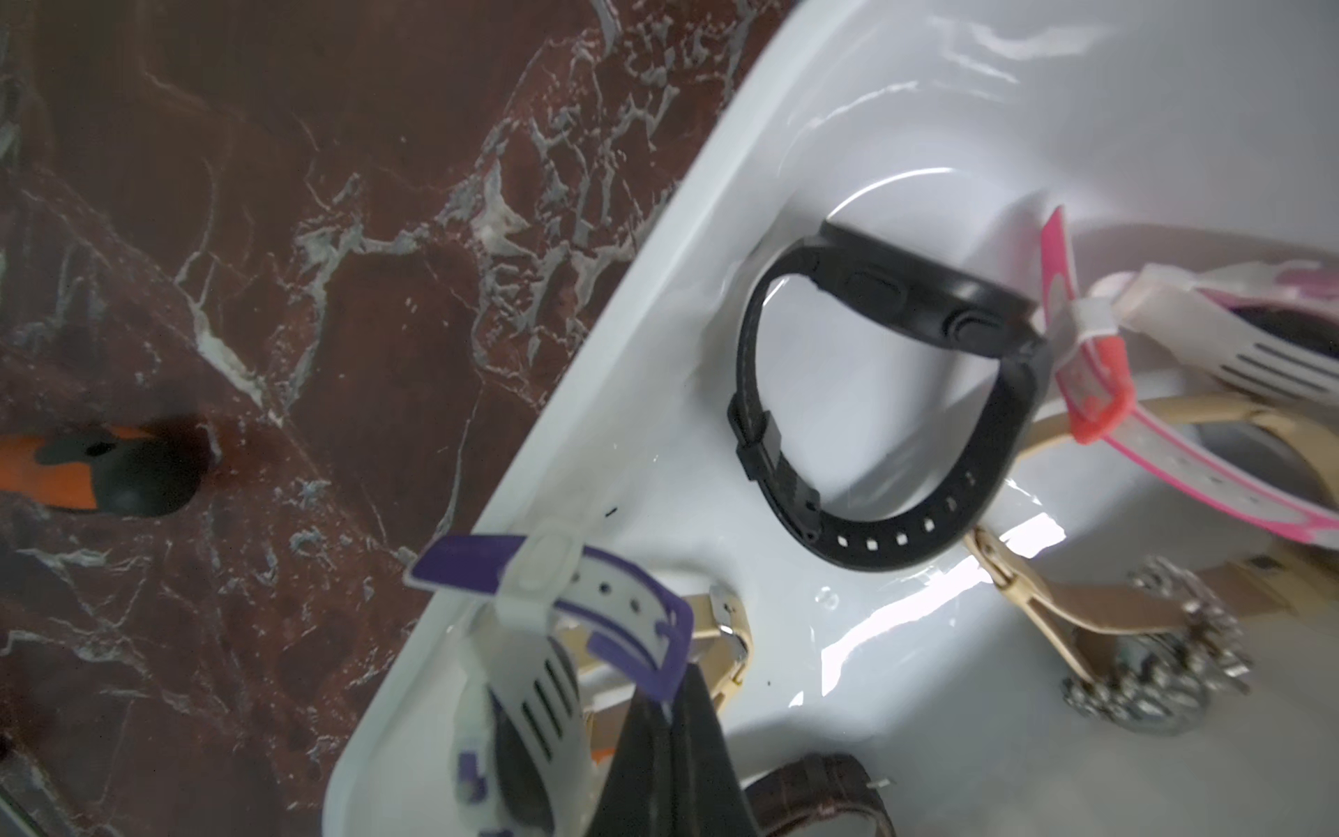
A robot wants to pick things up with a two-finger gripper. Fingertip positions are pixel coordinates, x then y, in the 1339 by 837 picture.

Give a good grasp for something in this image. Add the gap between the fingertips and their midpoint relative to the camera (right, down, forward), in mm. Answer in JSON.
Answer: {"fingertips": [[813, 569], [898, 206]], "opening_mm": 88, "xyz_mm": [46, -2, 117]}

